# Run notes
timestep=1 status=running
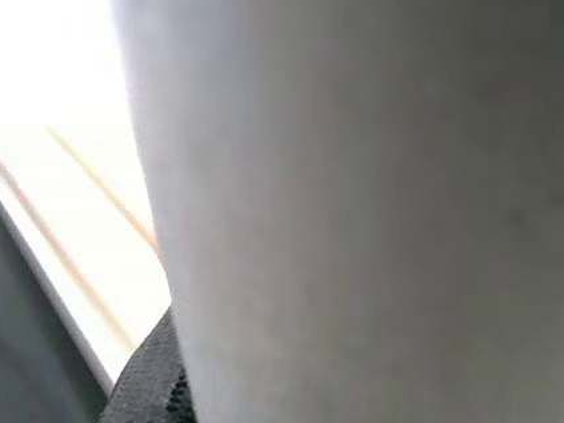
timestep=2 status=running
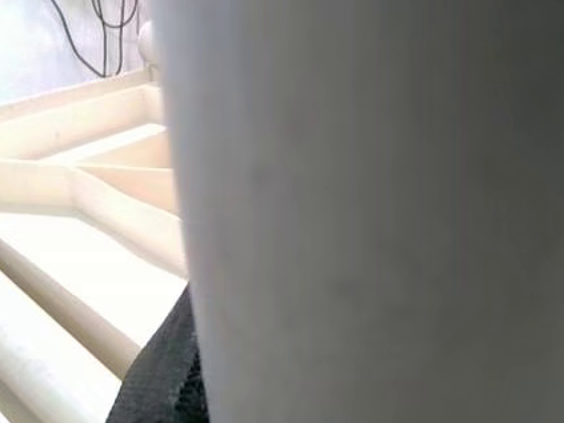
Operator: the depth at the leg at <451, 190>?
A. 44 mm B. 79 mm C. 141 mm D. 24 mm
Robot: A
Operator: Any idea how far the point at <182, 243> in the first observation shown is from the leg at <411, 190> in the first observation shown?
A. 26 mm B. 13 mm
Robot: A
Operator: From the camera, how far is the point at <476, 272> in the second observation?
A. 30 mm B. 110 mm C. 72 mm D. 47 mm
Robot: D
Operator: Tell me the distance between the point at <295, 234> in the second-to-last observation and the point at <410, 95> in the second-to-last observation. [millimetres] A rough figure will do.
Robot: 16 mm
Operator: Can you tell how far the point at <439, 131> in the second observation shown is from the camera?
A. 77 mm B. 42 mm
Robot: B
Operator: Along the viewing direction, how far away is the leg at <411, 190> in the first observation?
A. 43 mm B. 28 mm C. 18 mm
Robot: A
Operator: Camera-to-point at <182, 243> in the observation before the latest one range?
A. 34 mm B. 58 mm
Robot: B
